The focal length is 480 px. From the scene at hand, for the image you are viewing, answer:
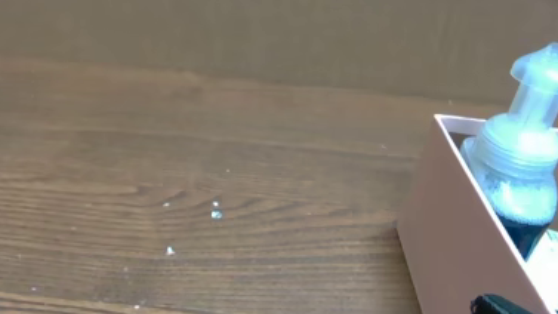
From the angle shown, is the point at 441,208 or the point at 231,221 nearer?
the point at 441,208

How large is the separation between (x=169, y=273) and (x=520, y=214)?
213mm

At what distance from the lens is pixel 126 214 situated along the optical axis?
1.196 feet

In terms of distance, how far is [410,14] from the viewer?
1.902 feet

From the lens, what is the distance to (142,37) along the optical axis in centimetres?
58.1

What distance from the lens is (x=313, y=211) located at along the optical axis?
40.2 cm

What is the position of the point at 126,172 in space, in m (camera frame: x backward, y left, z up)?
(-0.410, 0.133, -0.014)

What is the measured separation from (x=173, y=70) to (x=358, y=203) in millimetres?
315

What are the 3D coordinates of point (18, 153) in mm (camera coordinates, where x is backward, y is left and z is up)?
(-412, 234, 3)

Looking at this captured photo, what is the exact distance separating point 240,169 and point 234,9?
228 millimetres

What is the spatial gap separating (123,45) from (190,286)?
0.38 meters

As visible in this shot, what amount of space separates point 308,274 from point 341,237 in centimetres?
5.1

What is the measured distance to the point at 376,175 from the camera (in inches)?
18.11

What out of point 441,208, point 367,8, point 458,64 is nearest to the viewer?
point 441,208

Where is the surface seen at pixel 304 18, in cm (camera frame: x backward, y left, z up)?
(-57.7, -2.9, 16.6)

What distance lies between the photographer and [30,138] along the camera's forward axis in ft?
1.43

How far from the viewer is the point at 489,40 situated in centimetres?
60.3

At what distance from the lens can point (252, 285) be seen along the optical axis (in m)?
0.32

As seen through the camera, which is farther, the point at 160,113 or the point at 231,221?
the point at 160,113

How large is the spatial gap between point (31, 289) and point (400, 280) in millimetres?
246

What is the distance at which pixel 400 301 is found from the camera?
1.086ft

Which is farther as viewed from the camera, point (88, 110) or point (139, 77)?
point (139, 77)

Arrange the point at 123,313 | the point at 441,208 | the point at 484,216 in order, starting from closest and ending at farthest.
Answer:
the point at 484,216 → the point at 123,313 → the point at 441,208
